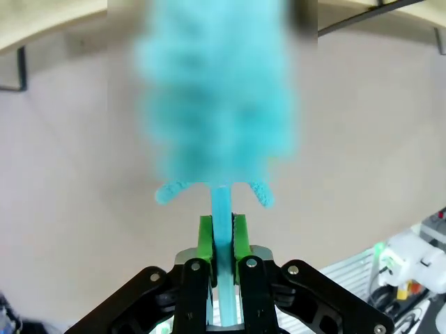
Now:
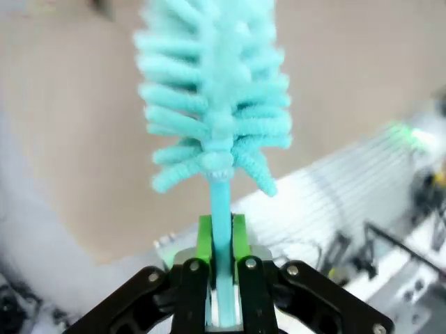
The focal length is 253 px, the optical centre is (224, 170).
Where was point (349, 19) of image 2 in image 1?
[339, 135]
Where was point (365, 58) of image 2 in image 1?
[344, 186]
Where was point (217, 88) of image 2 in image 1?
moved
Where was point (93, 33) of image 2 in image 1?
[16, 107]
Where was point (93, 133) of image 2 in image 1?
[10, 213]
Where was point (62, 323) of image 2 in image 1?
[6, 312]
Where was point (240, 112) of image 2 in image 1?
moved
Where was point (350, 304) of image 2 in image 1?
on the gripper
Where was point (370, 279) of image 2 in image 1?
out of view
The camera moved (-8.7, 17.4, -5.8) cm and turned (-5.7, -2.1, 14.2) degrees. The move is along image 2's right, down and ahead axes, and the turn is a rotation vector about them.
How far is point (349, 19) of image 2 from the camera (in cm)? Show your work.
Match in image 1: (339, 135)
Lens distortion: too large to triangulate
Estimated depth ≈ 40.6 cm
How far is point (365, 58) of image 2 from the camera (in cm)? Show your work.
Match in image 1: (344, 186)
Lens distortion: too large to triangulate
Estimated depth ≈ 43.8 cm
